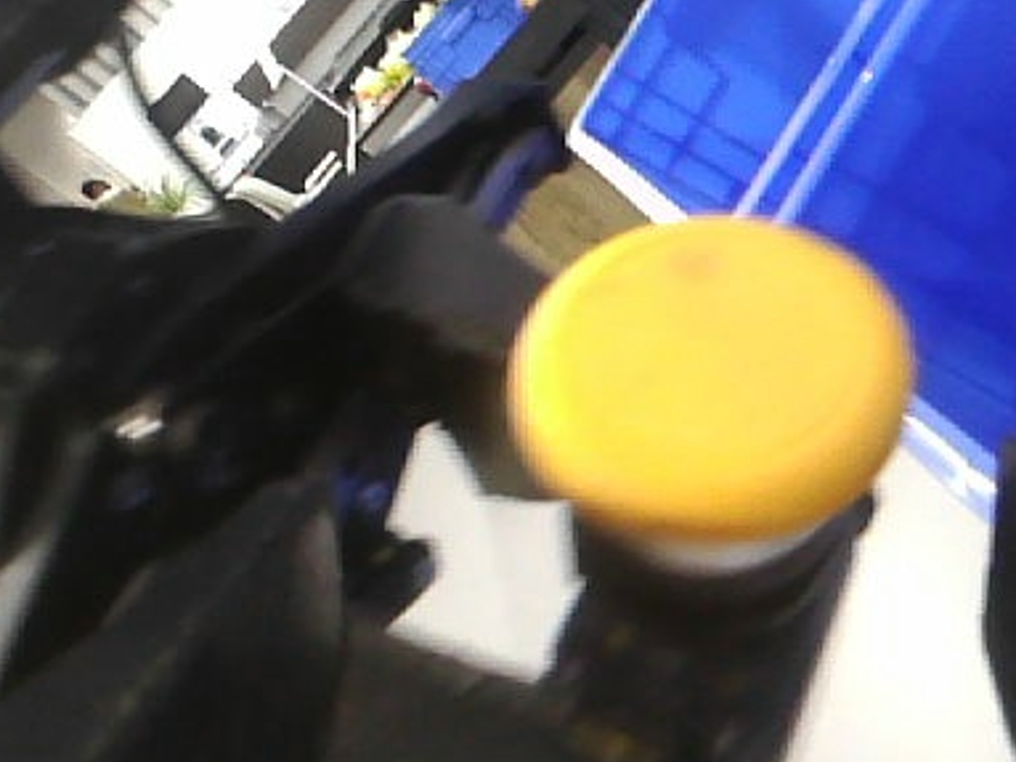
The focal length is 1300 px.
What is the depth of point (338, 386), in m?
0.192
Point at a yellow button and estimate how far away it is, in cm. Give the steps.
Position in the image: (712, 373)
Edges: (510, 379), (911, 379)
Apparent size = 911 - 510 = 401 px
True size ~ 3.8 cm
Depth = focal length * true size / apparent size = 1300 * 3.8 / 401 = 12.3 cm
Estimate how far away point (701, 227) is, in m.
0.138
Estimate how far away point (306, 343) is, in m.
0.188
